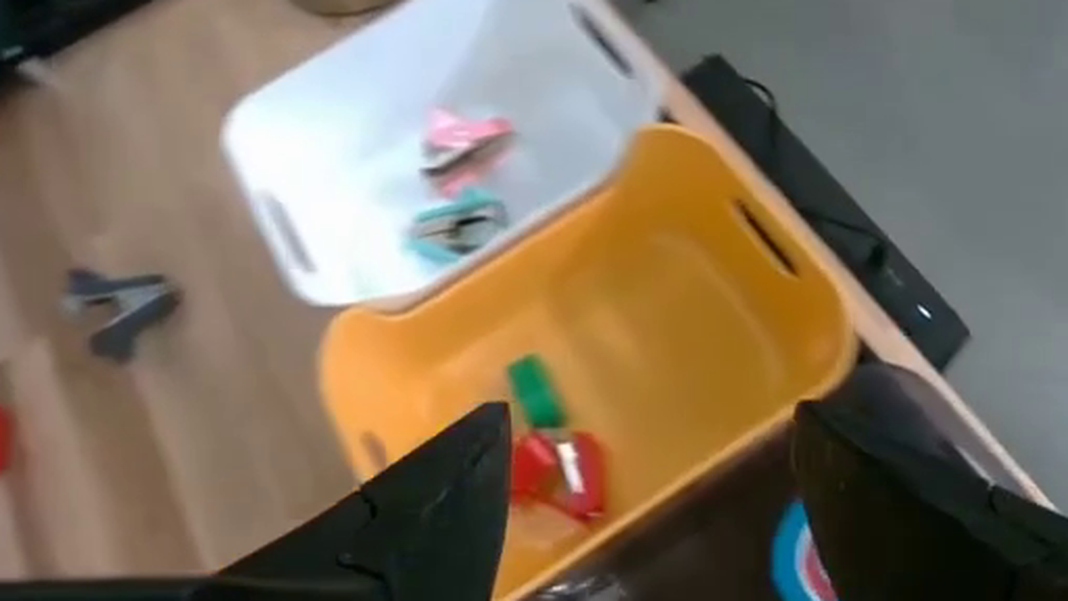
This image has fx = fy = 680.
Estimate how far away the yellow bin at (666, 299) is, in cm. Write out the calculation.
Actual size ~ 14.2 cm
Edge pixels: (507, 250), (672, 494)
Size in pixels = sqrt((672 - 507)**2 + (494 - 250)**2) = 295 px
Depth = focal length * actual size / size in pixels = 680 * 14.2 / 295 = 32.7 cm
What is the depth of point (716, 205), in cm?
32.5
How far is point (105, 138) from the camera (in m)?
0.46
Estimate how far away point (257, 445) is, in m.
0.36
